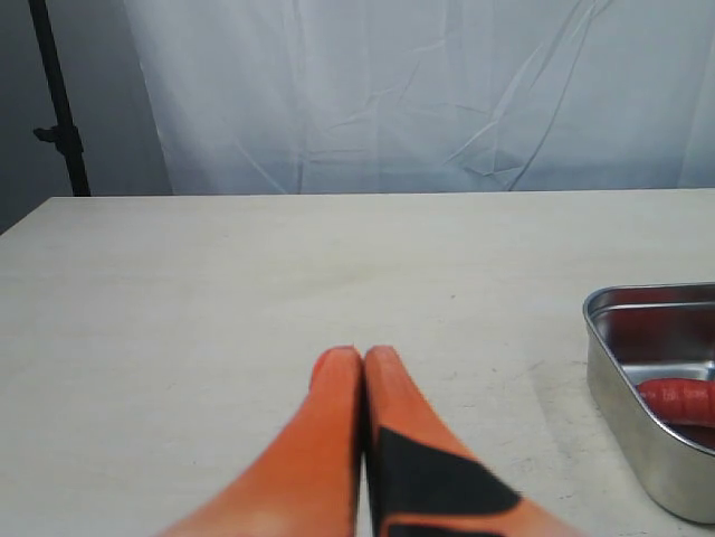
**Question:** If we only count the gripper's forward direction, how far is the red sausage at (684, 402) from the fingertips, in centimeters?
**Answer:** 18.7 centimeters along the approach axis.

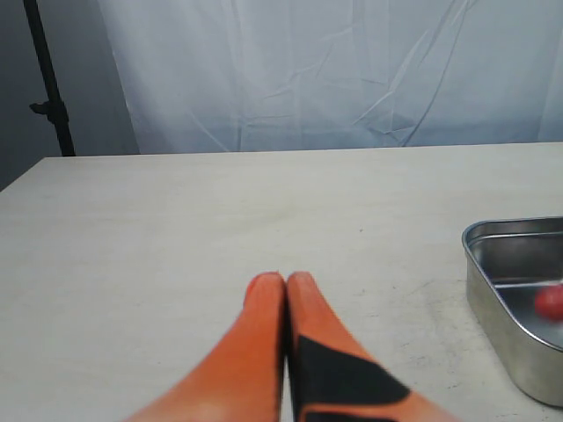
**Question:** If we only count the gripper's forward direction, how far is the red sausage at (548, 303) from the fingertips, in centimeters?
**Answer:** 21.0 centimeters along the approach axis.

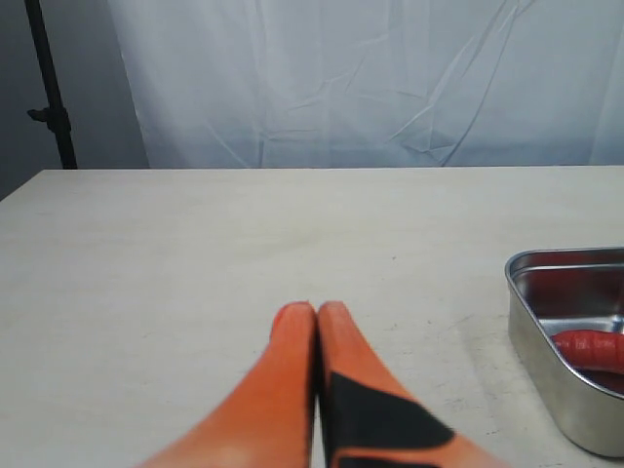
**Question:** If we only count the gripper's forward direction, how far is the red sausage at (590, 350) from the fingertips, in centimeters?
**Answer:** 18.9 centimeters along the approach axis.

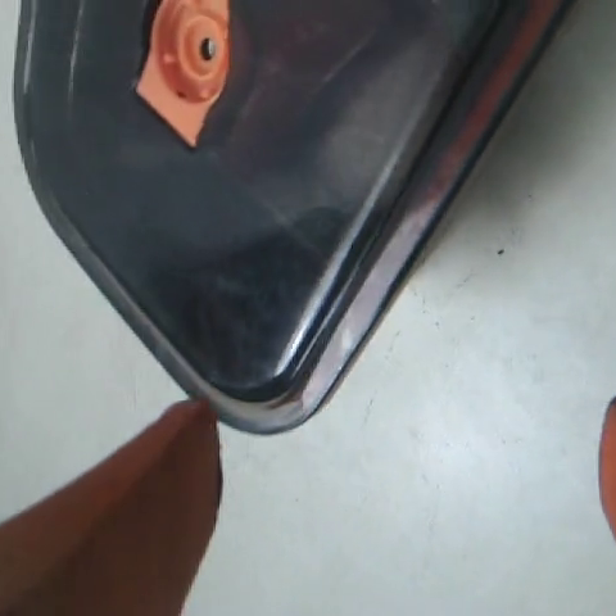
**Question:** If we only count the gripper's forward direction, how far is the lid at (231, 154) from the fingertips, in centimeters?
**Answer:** 6.1 centimeters along the approach axis.

